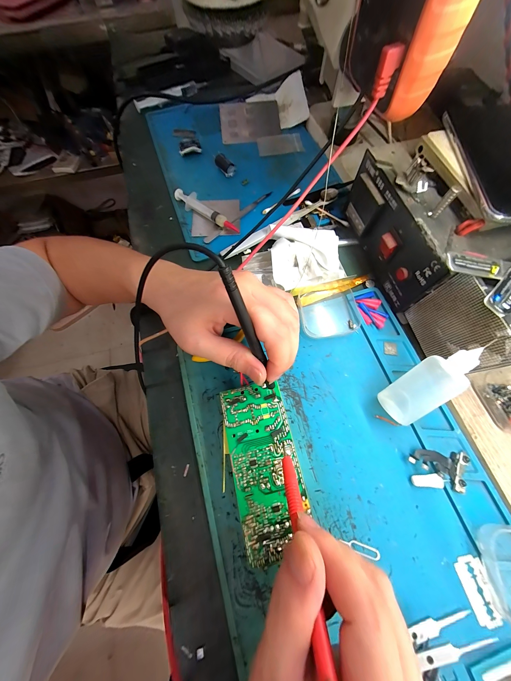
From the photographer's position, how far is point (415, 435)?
0.215 m

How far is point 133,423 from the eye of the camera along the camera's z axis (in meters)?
0.407

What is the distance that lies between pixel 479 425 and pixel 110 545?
0.472 m

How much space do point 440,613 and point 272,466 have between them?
0.542 feet

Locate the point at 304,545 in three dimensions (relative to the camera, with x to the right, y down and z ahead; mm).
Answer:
(22, 93, 101)

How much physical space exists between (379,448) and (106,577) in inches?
18.42

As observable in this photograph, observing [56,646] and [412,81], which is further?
[56,646]

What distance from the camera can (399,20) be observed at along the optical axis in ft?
0.457

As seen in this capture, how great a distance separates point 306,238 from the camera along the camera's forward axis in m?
0.286

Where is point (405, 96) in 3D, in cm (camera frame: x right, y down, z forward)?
(10.6, -17.2, 15.7)

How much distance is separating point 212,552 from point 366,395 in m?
0.198

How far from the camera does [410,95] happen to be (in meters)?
0.157

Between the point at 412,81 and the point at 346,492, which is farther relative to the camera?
the point at 346,492

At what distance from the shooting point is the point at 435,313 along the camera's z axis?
0.217 metres

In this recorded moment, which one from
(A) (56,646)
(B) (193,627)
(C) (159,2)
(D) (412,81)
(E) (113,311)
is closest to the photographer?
(D) (412,81)

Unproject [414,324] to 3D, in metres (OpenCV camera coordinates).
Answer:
(0.173, -0.017, 0.243)

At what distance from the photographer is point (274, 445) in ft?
0.642

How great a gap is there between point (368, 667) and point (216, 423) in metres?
0.167

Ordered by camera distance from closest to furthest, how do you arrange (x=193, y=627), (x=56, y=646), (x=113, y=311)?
(x=193, y=627) < (x=56, y=646) < (x=113, y=311)

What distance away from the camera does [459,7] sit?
12.4cm

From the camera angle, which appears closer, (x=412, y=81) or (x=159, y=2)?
(x=412, y=81)

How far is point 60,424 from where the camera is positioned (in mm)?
306

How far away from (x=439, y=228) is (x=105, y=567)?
0.559m
